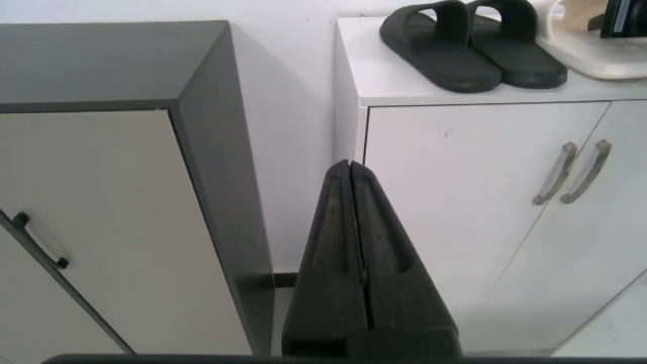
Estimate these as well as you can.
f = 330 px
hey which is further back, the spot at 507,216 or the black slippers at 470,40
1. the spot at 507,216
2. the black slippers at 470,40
1
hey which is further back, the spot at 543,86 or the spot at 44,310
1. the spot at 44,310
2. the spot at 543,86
1
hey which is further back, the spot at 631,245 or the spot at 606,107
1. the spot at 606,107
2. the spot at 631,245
2
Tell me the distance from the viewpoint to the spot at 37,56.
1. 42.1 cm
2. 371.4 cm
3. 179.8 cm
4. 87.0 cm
1
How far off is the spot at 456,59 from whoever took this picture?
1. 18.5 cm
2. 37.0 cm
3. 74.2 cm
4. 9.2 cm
2
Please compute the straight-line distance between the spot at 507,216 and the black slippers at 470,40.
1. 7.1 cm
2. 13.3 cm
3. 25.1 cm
3
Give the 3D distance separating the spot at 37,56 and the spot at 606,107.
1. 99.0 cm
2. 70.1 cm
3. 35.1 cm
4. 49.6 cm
2
